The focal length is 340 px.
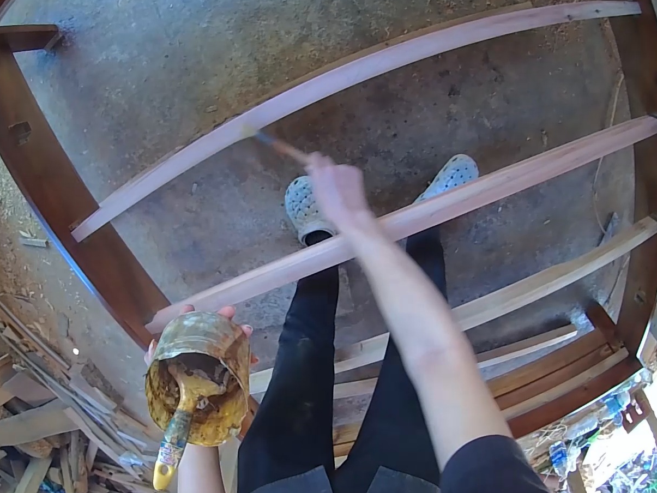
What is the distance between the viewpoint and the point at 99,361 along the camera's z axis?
4.559ft

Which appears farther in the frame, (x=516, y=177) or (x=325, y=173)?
(x=516, y=177)

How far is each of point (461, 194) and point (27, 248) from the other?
1.65 m

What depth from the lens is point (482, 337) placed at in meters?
1.35

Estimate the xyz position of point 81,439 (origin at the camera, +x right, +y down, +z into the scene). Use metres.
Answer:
(-1.874, 1.507, 1.758)

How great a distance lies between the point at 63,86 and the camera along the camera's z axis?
0.78 m

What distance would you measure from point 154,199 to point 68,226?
38.8 cm

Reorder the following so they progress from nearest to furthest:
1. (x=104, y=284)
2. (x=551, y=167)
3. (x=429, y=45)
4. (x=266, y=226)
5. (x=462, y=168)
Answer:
(x=429, y=45) < (x=551, y=167) < (x=104, y=284) < (x=462, y=168) < (x=266, y=226)

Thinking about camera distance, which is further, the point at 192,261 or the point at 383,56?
the point at 192,261

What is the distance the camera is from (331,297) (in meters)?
0.85

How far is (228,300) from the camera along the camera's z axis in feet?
2.51

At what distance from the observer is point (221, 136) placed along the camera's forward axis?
1.898 ft

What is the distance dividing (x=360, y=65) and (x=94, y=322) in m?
1.52

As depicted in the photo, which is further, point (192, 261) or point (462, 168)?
point (192, 261)

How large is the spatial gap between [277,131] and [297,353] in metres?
0.64

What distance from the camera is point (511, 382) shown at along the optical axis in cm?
116.9

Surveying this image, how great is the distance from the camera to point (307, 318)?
0.78 meters

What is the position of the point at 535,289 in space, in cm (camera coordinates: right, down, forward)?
(57.0, 10.4, 78.5)

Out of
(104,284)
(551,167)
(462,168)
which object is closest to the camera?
(551,167)

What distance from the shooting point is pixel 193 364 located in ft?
1.12

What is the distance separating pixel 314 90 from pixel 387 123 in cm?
43.3

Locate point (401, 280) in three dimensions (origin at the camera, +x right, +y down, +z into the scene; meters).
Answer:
(0.093, 0.042, 0.420)

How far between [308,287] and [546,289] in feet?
2.17
